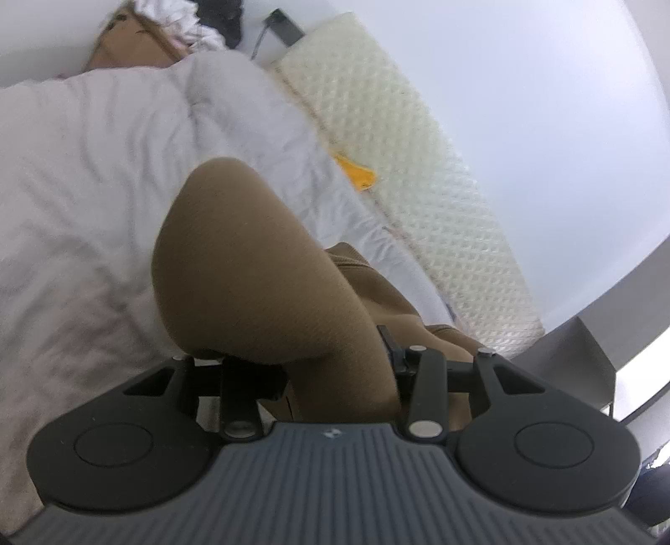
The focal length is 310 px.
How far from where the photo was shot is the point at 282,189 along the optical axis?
803 mm

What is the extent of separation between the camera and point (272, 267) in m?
0.075

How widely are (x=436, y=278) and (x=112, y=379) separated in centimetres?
134.0

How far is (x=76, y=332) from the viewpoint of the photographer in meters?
0.217

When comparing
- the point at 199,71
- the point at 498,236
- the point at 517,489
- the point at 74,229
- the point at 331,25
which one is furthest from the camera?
the point at 498,236

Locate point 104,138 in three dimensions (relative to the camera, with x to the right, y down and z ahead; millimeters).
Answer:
(-345, -186, 352)

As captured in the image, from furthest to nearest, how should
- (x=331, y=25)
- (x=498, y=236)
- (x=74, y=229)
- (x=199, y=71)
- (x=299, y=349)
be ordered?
(x=498, y=236) > (x=331, y=25) > (x=199, y=71) > (x=74, y=229) > (x=299, y=349)

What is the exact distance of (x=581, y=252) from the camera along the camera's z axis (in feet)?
4.502

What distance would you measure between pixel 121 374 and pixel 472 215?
1.346 m

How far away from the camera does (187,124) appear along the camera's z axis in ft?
1.924

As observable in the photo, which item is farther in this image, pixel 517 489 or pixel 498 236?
pixel 498 236

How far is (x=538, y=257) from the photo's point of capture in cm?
140.9

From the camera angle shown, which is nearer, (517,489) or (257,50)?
(517,489)

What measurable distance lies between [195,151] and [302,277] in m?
0.597

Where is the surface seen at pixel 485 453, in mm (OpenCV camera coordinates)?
(30, 38, 49)

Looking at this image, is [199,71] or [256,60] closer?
[199,71]

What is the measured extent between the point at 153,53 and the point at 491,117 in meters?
1.347

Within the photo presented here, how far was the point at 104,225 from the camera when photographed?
0.995 feet

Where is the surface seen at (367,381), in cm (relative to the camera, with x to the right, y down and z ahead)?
(0.8, 3.2, 8.1)

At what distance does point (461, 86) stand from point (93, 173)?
1356 mm

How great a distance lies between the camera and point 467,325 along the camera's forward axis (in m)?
1.491

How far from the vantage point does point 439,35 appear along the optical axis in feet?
3.463

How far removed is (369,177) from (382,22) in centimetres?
71.8
